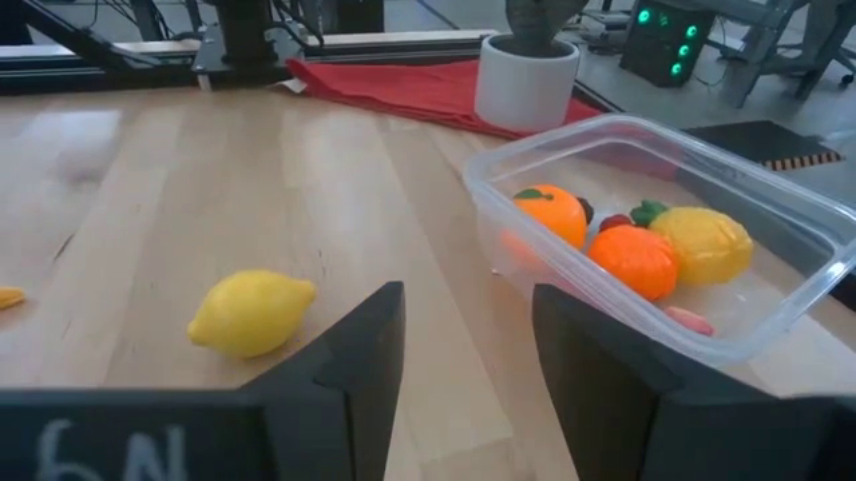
How wide must the gripper open to fit around the fruit at (x=245, y=322)?
A) 15.1 centimetres B) 4.8 centimetres C) 8.5 centimetres

B

